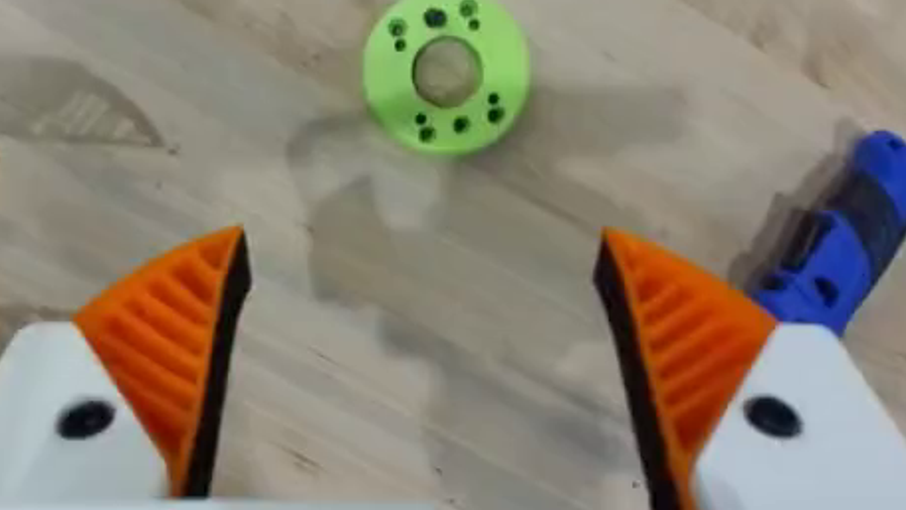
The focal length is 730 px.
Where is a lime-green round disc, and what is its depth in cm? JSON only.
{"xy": [449, 131], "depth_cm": 39.2}
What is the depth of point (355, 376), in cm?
43.2
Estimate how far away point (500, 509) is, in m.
0.446
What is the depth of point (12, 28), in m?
0.399
